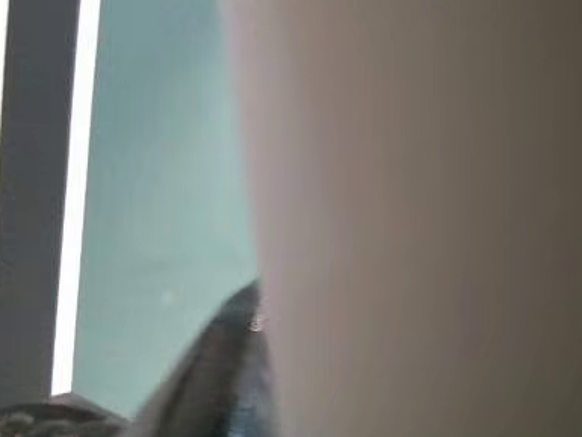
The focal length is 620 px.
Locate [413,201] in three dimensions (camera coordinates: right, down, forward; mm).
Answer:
(12, -2, 59)

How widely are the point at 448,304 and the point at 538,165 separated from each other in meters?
0.02

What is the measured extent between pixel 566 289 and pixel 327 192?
0.084ft

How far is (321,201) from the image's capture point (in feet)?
0.21

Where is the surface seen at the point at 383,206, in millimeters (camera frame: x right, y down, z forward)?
(9, -1, 61)

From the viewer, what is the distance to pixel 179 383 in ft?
0.25

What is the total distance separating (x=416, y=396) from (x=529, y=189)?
2.6 centimetres

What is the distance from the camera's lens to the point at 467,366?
6.0cm

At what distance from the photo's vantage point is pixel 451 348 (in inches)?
2.39

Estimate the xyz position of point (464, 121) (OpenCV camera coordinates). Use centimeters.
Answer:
(1.6, -0.9, 5.3)

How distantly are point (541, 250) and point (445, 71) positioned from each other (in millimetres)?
19

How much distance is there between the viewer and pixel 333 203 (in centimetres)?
6.4

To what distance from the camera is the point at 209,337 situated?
8.2 cm

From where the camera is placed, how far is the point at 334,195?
0.209 ft

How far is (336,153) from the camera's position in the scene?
6.2cm

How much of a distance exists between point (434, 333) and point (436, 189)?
0.01 metres

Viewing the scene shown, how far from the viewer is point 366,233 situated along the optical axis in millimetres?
63
